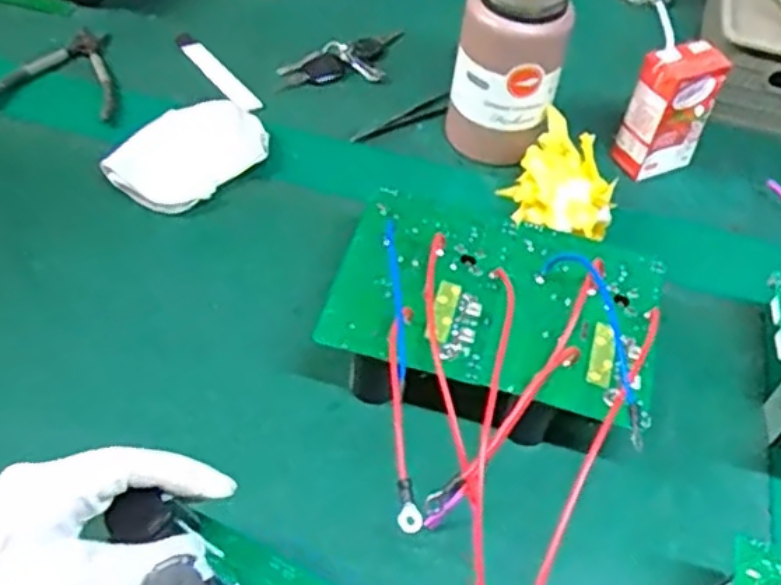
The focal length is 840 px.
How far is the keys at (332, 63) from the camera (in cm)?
80.5
